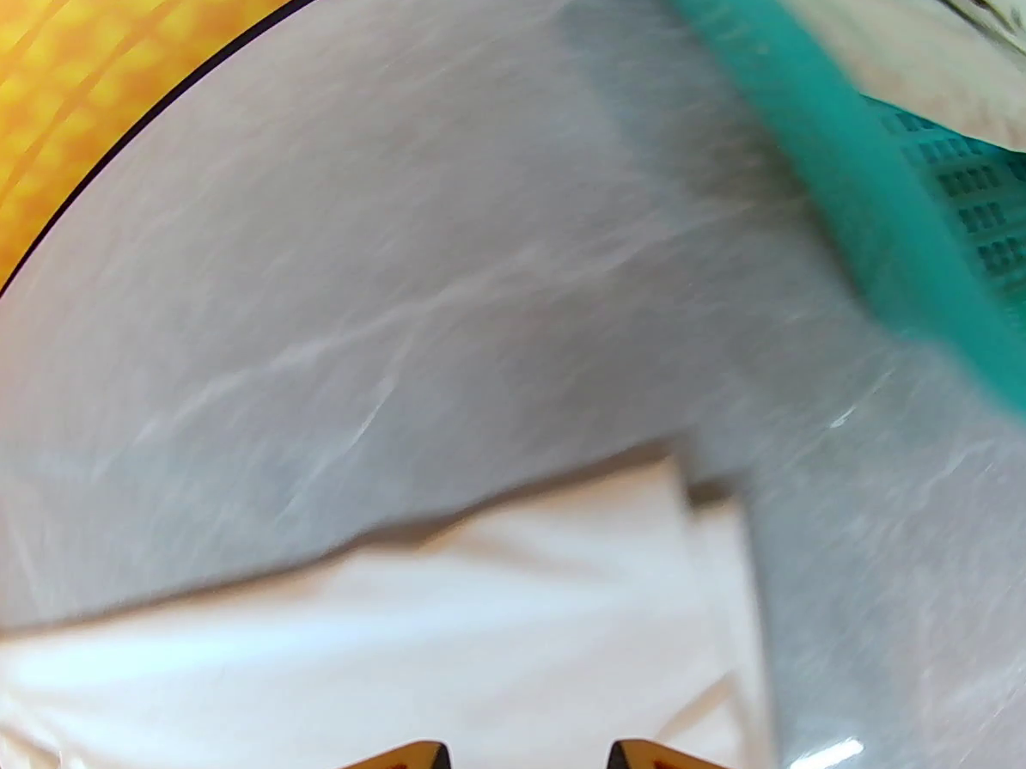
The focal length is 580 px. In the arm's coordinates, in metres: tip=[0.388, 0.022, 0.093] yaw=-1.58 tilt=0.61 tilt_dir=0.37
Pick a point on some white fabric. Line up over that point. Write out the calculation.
White fabric: at (567, 621)
Going straight down, the gripper lands at: (593, 638)
Offset right in the image ≈ -0.008 m
Offset up in the image ≈ 0.006 m
Image right, in the arm's axes = (cos(yaw), sin(yaw)) = (cos(-1.58), sin(-1.58)) = (-0.009, -1.000)
Image up, in the arm's axes = (-sin(yaw), cos(yaw)) = (1.000, -0.009)
Move = offset right × image right + offset up × image up = -0.008 × (-0.009, -1.000) + 0.006 × (1.000, -0.009) = (0.006, 0.008) m
Goal = tip + move = (0.388, 0.022) + (0.006, 0.008) = (0.394, 0.030) m
Distance to move = √(0.006² + 0.008²) = 0.010 m
Lined up already (within 0.02 m)? 0.010 < 0.02, so yes
